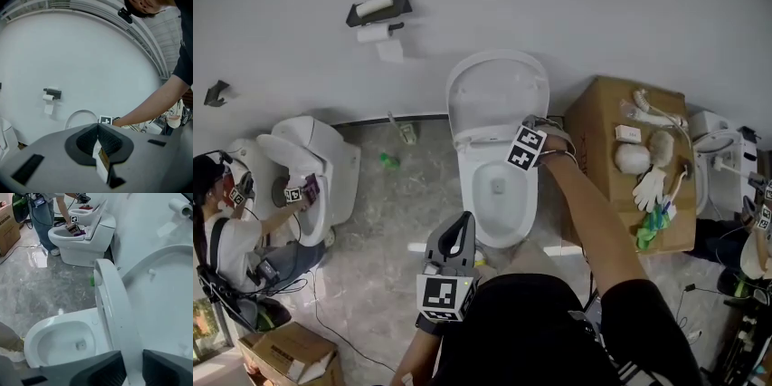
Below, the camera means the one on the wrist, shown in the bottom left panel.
From the camera, how far is the bowl near x=62, y=339? Roughly is fine. -> 0.64 meters
From the camera, how far is the lid near x=190, y=303? Roughly is fine. -> 0.13 meters
From the camera, how far is the surface at x=62, y=287? Roughly is fine. -> 1.12 meters
From the camera, how far is the surface at x=140, y=325? Roughly is fine. -> 0.29 meters
